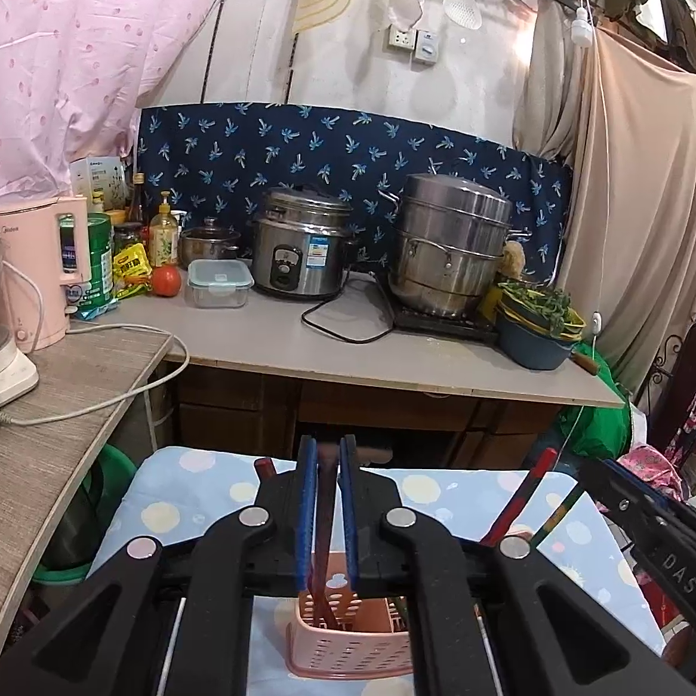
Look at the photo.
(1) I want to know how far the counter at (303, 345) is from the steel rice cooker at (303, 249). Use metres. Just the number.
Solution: 0.256
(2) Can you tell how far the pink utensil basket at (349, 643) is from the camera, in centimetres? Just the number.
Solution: 17.7
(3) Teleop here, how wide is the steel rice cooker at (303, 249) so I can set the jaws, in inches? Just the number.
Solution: 9.1
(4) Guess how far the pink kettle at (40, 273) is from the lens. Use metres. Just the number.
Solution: 0.452
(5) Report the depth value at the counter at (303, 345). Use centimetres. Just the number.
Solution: 71.2
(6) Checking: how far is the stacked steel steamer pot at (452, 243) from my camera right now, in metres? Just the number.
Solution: 0.757
